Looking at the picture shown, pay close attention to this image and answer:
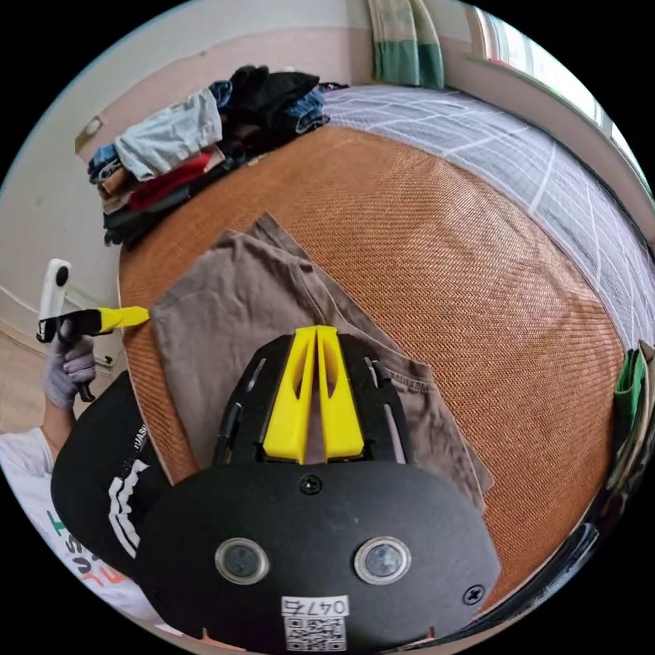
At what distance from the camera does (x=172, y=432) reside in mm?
217

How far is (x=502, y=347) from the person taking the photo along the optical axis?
18.4 cm

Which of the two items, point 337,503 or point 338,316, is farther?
point 338,316

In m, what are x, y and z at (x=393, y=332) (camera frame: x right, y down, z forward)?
(0.073, 0.005, 0.210)

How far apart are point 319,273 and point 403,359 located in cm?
14.7

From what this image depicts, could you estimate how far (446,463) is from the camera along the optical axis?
15.6 cm

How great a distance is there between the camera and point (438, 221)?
0.831 ft

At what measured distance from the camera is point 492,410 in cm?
16.6

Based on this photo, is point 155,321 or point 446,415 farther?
point 155,321

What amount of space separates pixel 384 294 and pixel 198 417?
281 millimetres

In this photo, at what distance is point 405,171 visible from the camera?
1.003 ft

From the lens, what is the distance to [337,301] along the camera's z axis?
0.763 feet

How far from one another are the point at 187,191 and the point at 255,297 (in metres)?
0.46

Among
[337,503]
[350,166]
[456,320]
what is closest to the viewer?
[337,503]

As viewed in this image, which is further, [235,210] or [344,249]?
[235,210]

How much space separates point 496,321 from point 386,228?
0.20 meters

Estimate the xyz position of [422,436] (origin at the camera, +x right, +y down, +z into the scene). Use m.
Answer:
(0.098, 0.110, 0.171)

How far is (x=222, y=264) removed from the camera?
28.0 cm

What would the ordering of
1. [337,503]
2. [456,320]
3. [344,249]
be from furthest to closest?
1. [344,249]
2. [456,320]
3. [337,503]

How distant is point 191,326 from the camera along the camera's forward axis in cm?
25.5

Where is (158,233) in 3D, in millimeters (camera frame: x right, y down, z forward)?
(-459, -263, 389)

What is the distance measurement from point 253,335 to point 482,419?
29.0 centimetres

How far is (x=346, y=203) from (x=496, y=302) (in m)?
0.27
